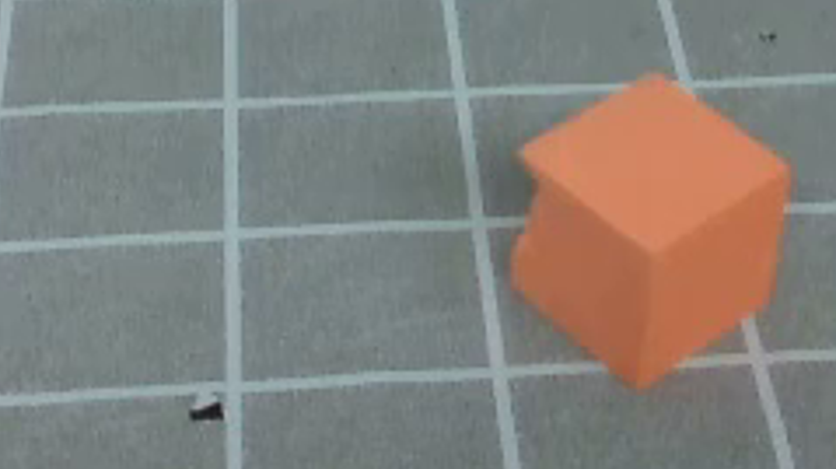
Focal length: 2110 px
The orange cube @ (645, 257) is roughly 5.0 centimetres across.
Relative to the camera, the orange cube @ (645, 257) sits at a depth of 36.6 centimetres.
